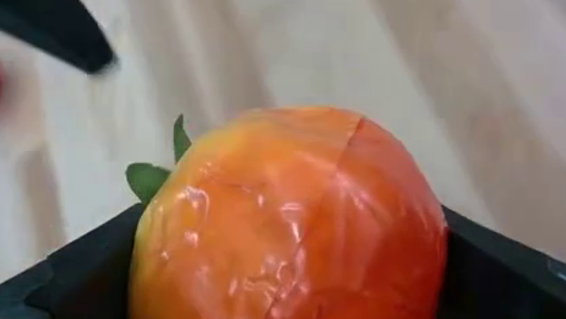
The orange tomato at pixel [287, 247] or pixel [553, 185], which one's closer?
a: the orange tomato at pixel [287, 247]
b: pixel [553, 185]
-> a: the orange tomato at pixel [287, 247]
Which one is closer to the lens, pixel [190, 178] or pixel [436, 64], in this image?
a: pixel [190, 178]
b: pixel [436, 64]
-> a: pixel [190, 178]
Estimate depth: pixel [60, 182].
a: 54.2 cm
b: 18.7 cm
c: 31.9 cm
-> c: 31.9 cm
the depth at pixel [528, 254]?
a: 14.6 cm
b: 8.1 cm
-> b: 8.1 cm
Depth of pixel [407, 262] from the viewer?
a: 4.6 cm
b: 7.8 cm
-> b: 7.8 cm
